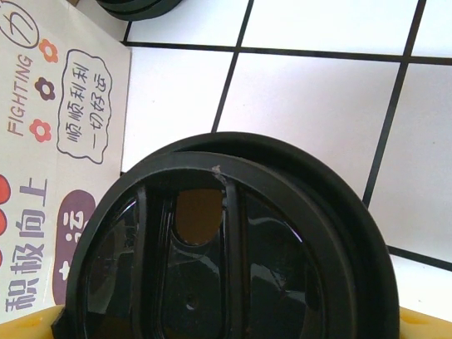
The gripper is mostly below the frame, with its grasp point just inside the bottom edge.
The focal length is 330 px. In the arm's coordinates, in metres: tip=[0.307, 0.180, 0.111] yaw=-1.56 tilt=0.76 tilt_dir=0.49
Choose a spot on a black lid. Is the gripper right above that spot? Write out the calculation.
Black lid: at (273, 305)
Where the gripper would land: (220, 324)
Gap right in the image: about 0.022 m
Gap up in the image: about 0.008 m
Image right, in the arm's axes = (cos(yaw), sin(yaw)) = (cos(-1.56), sin(-1.56)) = (0.011, -1.000)
Image up, in the arm's axes = (-sin(yaw), cos(yaw)) = (1.000, 0.011)
Move = gap right * image right + gap up * image up = 0.022 * (0.011, -1.000) + 0.008 * (1.000, 0.011) = (0.008, -0.022) m
Goal = tip + move = (0.307, 0.180) + (0.008, -0.022) = (0.315, 0.158) m
Distance to move = sqrt(0.008^2 + (-0.022)^2) = 0.023 m
Lined up (within 0.02 m)? 0.023 >= 0.02, so no
